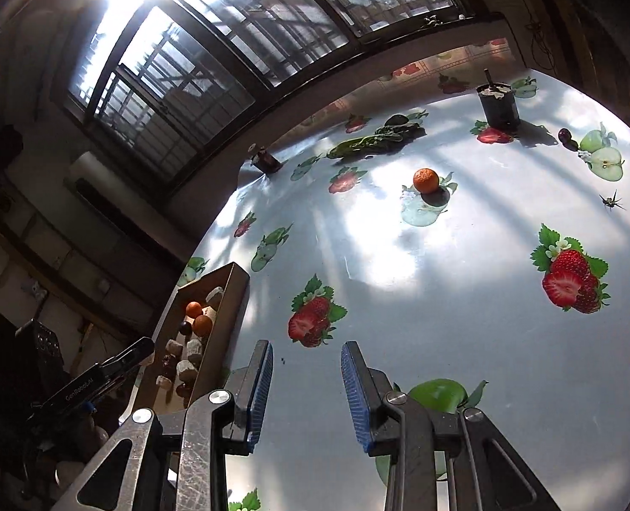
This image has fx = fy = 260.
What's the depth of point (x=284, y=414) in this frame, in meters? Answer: 0.214 m
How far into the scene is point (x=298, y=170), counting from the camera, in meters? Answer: 0.607 m
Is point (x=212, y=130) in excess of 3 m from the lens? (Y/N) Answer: N
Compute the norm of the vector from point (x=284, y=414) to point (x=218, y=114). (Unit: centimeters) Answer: 181.9 cm
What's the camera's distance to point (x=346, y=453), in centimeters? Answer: 15.9 cm
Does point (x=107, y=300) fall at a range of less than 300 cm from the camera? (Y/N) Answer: Y
